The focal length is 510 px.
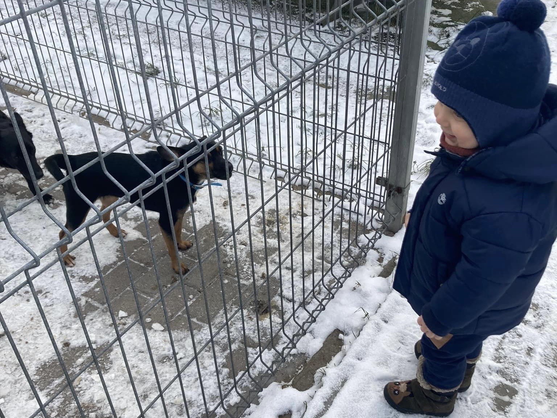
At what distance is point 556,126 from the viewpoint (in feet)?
6.02

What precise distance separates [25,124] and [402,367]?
4485 mm

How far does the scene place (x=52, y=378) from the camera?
10.1 feet

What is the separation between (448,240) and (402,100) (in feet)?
5.04

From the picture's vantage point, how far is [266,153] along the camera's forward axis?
508 centimetres

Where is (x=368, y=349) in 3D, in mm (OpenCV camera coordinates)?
(548, 861, 3141)

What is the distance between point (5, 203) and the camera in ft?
14.7

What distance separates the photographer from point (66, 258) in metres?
3.85

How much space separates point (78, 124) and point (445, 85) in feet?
14.8

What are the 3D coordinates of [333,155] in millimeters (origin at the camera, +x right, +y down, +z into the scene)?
(338, -332, 3166)

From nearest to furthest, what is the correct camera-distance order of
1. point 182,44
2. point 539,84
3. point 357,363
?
point 539,84, point 357,363, point 182,44

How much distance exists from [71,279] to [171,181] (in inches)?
43.2

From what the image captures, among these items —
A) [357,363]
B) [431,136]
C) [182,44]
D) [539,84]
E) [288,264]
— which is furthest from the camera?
[182,44]

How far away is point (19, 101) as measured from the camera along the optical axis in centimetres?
587

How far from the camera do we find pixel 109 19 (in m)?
7.38

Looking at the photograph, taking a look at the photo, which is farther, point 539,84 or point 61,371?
point 61,371

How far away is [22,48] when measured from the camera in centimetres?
695

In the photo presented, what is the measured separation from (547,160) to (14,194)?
4.33 metres

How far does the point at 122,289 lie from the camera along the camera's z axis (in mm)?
3654

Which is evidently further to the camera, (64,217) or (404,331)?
(64,217)

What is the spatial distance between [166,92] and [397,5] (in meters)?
2.63

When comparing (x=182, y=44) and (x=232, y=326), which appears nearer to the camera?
(x=232, y=326)

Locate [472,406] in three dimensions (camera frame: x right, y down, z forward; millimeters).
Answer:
(1069, 1091, 2834)
